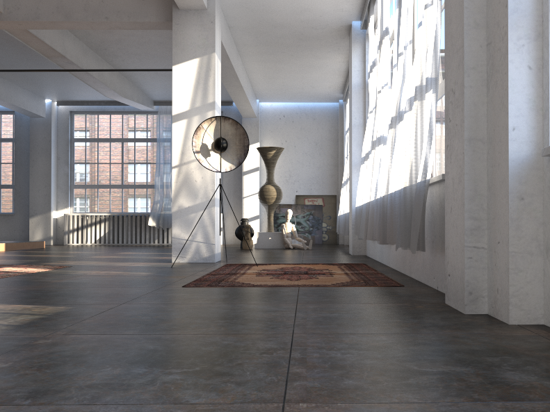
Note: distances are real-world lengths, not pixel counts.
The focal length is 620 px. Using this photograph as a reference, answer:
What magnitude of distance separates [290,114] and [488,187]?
1435 cm

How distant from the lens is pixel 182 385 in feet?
6.24

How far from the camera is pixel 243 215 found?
55.9 feet

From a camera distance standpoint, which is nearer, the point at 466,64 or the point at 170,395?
the point at 170,395

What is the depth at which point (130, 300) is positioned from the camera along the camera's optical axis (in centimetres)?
413

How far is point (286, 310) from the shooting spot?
3.55m

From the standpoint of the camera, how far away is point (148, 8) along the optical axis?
8.80 metres

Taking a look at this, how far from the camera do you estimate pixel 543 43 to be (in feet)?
9.82

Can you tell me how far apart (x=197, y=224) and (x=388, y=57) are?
335 cm

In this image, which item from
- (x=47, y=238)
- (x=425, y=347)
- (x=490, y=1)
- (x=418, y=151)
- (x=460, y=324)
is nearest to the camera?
(x=425, y=347)

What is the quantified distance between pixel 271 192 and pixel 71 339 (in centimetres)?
1137

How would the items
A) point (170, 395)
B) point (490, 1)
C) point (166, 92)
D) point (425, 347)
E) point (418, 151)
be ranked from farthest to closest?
1. point (166, 92)
2. point (418, 151)
3. point (490, 1)
4. point (425, 347)
5. point (170, 395)

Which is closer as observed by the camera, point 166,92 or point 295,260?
point 295,260

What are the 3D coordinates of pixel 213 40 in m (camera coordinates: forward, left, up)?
(8.56, 0.83, 2.26)

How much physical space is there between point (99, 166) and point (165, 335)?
15584mm

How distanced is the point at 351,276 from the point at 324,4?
541 centimetres

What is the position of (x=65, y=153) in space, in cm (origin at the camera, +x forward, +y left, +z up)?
(1773, 587, 145)

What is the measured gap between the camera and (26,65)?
13712 millimetres

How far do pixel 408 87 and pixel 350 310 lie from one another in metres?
2.95

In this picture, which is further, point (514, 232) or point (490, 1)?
point (490, 1)

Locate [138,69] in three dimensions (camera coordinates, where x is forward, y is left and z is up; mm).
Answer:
(11477, 2476, 2481)

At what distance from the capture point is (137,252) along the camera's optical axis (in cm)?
1195

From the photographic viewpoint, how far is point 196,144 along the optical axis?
26.2 ft
